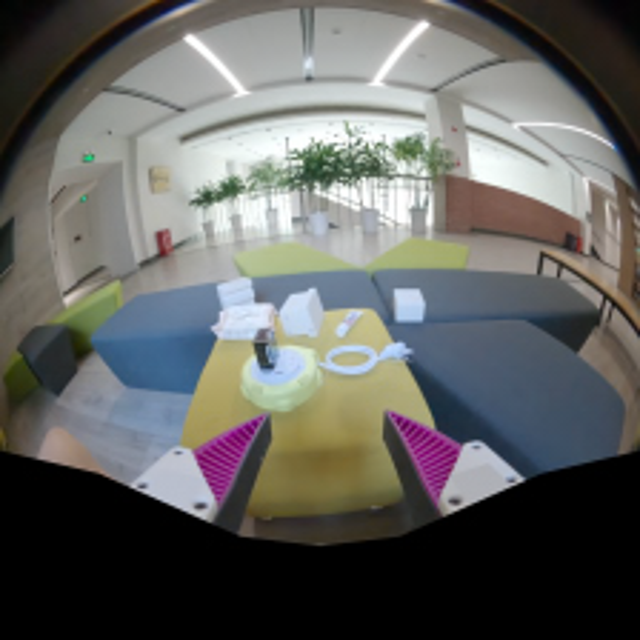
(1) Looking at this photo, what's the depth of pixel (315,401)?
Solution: 0.40 m
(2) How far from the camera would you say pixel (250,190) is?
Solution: 5.23 m
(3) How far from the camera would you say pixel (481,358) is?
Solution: 0.51 m
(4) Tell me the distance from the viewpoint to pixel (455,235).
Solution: 3.98 m
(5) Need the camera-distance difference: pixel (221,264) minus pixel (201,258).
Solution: -0.51 m
